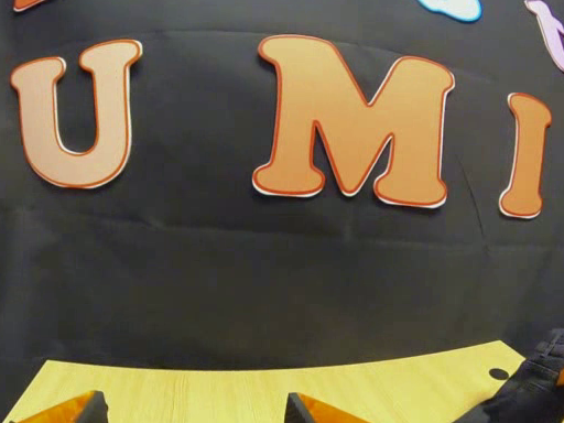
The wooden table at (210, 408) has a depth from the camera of 52 centimeters.
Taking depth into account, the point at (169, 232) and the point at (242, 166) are 18 centimeters apart.
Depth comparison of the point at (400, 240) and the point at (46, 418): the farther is the point at (400, 240).
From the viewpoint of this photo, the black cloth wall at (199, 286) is 60 centimeters away.
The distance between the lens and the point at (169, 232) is 58 centimeters.
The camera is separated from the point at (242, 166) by 57 centimeters.
